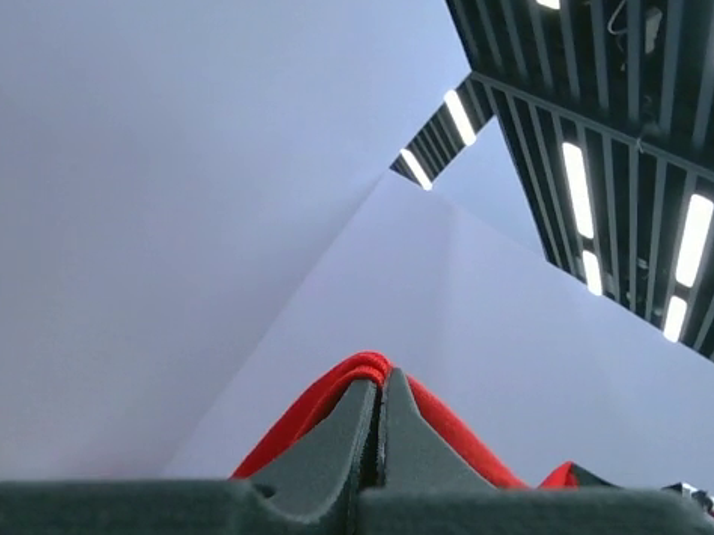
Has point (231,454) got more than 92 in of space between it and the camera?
No.
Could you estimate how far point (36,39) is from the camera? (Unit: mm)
721
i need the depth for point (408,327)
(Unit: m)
1.136
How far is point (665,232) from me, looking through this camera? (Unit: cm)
399.7
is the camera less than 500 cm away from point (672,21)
Yes.
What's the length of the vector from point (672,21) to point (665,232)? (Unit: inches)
62.4
